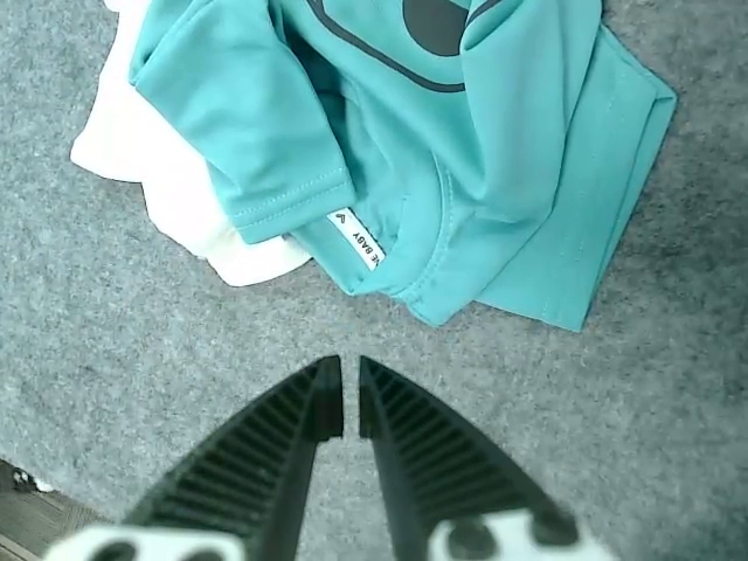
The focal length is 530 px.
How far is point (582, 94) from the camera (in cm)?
22.8
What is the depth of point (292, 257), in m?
0.26
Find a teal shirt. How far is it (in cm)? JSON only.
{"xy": [469, 139], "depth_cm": 21.5}
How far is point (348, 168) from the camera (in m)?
0.24
